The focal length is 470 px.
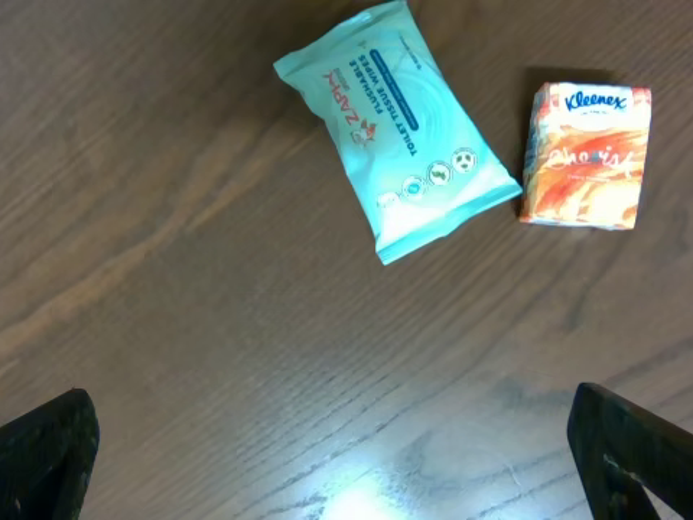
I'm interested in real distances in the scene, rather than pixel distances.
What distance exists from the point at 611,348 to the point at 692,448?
0.742ft

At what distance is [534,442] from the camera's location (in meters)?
0.273

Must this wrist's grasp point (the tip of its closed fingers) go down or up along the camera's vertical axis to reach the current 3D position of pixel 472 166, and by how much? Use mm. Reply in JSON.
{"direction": "up", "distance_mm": 85}

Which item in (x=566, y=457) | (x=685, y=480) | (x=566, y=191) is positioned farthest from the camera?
(x=566, y=457)

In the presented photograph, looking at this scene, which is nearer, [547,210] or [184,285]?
[547,210]

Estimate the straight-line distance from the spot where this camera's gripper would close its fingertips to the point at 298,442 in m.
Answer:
0.201

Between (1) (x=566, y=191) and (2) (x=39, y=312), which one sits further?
(2) (x=39, y=312)

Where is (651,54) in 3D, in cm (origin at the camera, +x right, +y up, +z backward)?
(17.4, 11.8, -27.3)

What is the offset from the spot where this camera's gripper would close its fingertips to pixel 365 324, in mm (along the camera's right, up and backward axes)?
(16, -4, -184)

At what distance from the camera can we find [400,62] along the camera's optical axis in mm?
253

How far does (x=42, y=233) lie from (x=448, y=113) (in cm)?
26.0

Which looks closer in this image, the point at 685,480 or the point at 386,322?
the point at 685,480

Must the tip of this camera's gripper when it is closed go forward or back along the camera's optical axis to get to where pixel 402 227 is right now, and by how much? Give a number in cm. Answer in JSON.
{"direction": "forward", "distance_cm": 16.2}

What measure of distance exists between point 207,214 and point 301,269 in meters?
0.067

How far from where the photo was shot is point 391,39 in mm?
254

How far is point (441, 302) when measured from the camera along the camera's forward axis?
277mm

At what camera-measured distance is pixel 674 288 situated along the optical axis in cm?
27.1

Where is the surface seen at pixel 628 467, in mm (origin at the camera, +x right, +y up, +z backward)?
(47, -35, -80)

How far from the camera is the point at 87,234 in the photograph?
0.288 m

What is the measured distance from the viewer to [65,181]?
11.41 inches

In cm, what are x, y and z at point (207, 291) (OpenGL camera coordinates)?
(-8.6, -1.9, -28.4)

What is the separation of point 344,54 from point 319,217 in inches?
3.61

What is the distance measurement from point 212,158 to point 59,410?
8.85 inches

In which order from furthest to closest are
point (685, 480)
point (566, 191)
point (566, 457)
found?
point (566, 457)
point (566, 191)
point (685, 480)

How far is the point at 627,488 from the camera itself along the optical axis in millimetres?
84

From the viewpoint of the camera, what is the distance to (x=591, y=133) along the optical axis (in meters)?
0.245

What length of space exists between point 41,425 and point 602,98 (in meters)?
0.271
